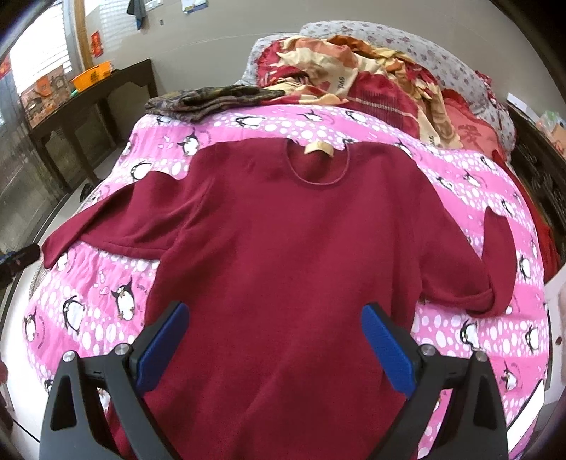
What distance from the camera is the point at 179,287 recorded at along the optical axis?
210 millimetres

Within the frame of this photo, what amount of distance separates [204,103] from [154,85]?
1.538 metres

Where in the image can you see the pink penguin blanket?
[460, 183]

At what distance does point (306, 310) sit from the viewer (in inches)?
8.12

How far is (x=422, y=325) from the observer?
7.81 inches

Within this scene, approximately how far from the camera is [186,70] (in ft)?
3.514

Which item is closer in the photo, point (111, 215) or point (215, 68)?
point (111, 215)

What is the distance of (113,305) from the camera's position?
221mm

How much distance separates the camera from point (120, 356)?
0.061 meters

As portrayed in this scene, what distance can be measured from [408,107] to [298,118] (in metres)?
0.482

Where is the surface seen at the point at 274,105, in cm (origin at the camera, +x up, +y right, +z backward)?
(29.5, 0.2, -40.2)

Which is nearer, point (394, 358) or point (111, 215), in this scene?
point (394, 358)

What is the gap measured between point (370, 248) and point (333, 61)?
0.633 m

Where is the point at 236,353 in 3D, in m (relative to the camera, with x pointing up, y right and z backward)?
(-0.108, -0.036, -0.188)

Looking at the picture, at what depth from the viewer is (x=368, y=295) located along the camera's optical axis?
18.3 centimetres

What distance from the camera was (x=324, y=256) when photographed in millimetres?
234

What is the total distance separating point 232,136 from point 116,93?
80.25 inches

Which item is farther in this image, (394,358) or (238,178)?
(238,178)
